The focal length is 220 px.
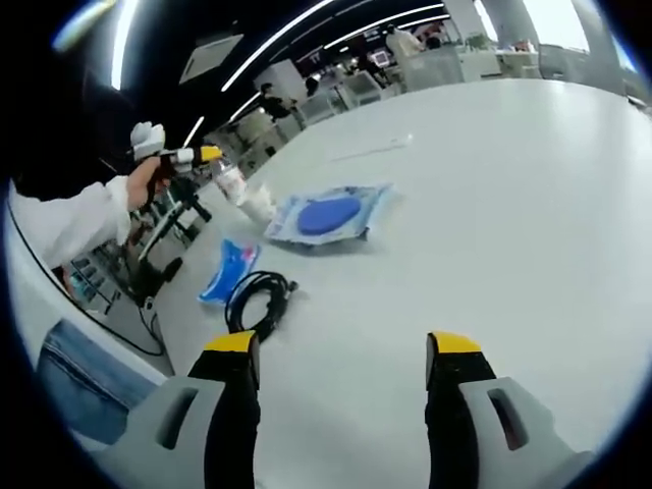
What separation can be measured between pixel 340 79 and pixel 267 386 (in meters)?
3.91

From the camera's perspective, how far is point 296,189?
0.48 m

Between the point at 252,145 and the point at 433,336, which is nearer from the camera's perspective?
the point at 433,336

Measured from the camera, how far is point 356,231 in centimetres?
24.7

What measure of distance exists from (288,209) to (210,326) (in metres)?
0.25

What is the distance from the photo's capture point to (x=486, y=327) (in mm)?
123

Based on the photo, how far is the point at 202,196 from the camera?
200.3 cm

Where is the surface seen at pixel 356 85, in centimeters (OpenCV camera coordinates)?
(24.8, -201.1, 231.2)

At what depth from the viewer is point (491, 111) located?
1.098 feet

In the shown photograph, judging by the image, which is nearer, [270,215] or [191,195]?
[270,215]

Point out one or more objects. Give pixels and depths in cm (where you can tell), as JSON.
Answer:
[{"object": "coiled black cable", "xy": [261, 294]}, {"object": "small blue packet", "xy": [227, 270], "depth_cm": 33.4}, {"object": "blue round-disc packet", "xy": [332, 216], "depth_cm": 30.0}, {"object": "bottle", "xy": [236, 187], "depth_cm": 37.5}]

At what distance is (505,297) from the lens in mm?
128

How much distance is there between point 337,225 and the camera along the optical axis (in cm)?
28.6

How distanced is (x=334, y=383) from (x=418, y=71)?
5.650 ft

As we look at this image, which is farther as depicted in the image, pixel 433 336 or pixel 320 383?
pixel 320 383

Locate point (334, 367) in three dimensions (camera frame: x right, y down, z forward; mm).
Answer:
(-2, 112, 163)

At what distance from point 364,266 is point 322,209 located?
13.5cm

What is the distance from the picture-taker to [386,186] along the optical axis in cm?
27.0
